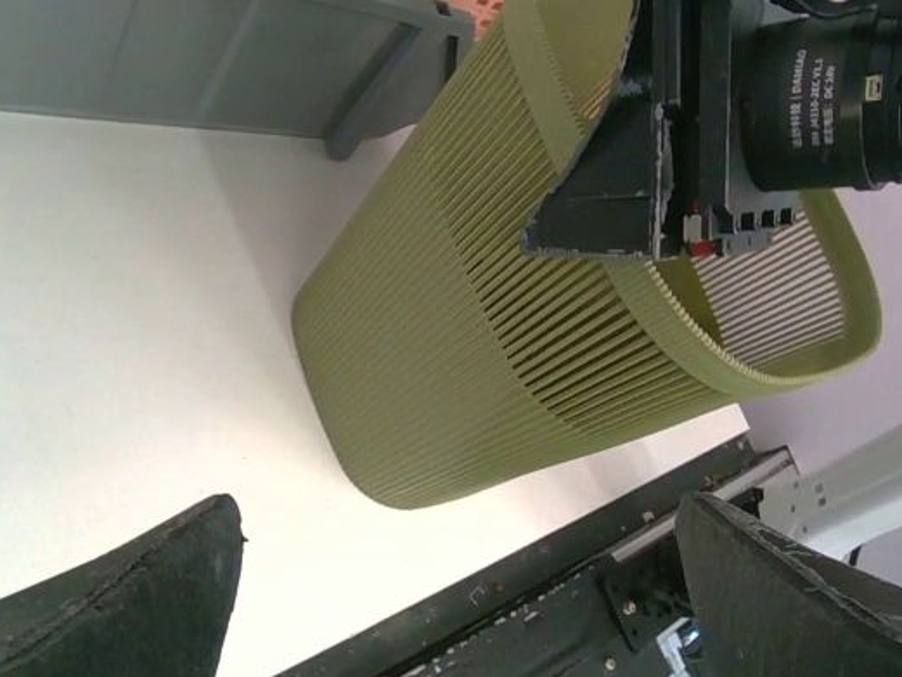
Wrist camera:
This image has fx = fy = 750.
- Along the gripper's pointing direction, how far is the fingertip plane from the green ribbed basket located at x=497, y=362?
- approx. 18.7 centimeters
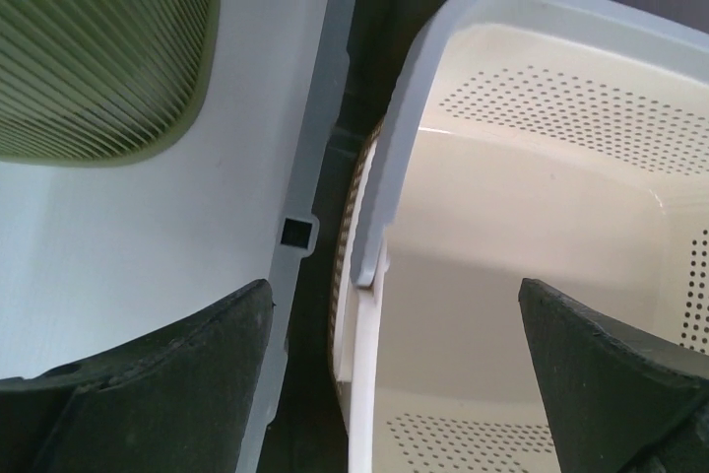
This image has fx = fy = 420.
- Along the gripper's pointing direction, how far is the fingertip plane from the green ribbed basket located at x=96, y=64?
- approx. 12.4 centimeters
